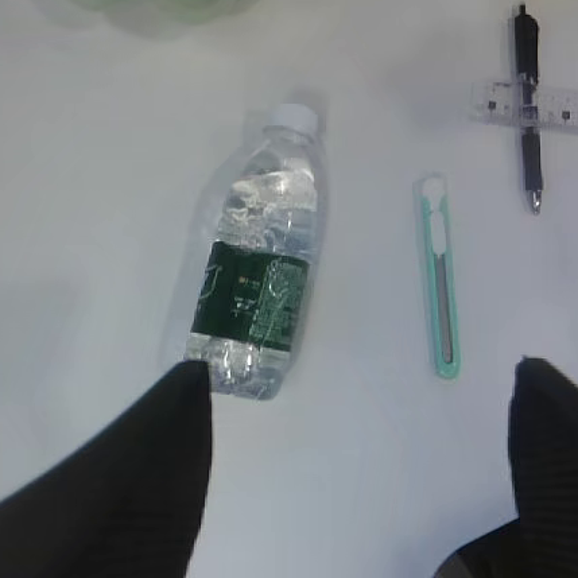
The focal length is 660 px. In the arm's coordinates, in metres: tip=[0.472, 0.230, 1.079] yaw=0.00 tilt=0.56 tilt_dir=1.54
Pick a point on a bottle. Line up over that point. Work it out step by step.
Bottle: pixel (264, 247)
Spot straight below the gripper: (341, 375)
Error right in the picture ≈ -0.046 m
Error up in the picture ≈ 0.073 m
Picture right, in the arm's axes = (cos(yaw), sin(yaw)) = (cos(0.00), sin(0.00)) = (1.000, 0.000)
Picture up, in the arm's axes = (-sin(yaw), cos(yaw)) = (0.000, 1.000)
Move = error right · picture right + error up · picture up = -0.046 · (1.000, 0.000) + 0.073 · (0.000, 1.000) = (-0.046, 0.073) m
Target = tip + move = (0.472, 0.230) + (-0.046, 0.073) = (0.426, 0.303) m
Length of the move = √((-0.046)² + 0.073²) = 0.086 m
Already lined up (within 0.02 m)? 0.086 ≥ 0.02, so no
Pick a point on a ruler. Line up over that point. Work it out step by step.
Ruler: pixel (577, 112)
Spot straight below the gripper: (341, 375)
Error right in the picture ≈ 0.155 m
Error up in the picture ≈ 0.176 m
Picture right, in the arm's axes = (cos(yaw), sin(yaw)) = (cos(0.00), sin(0.00)) = (1.000, 0.000)
Picture up, in the arm's axes = (-sin(yaw), cos(yaw)) = (0.000, 1.000)
Move = error right · picture right + error up · picture up = 0.155 · (1.000, 0.000) + 0.176 · (0.000, 1.000) = (0.155, 0.176) m
Target = tip + move = (0.472, 0.230) + (0.155, 0.176) = (0.627, 0.406) m
Length of the move = √(0.155² + 0.176²) = 0.235 m
Already lined up (within 0.02 m)? 0.235 ≥ 0.02, so no
